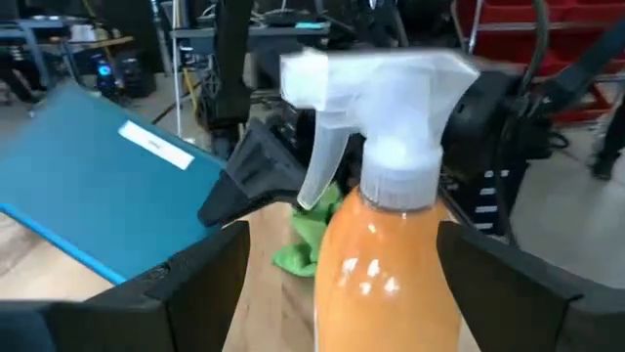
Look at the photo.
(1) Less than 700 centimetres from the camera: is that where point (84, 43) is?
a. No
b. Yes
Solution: b
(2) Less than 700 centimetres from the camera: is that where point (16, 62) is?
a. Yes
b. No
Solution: a
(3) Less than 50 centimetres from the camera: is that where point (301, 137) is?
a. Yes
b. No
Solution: a
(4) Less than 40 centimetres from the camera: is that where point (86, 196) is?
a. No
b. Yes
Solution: b
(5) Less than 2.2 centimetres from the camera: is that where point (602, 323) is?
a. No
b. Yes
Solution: a
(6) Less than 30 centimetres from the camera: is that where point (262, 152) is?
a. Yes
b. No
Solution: a
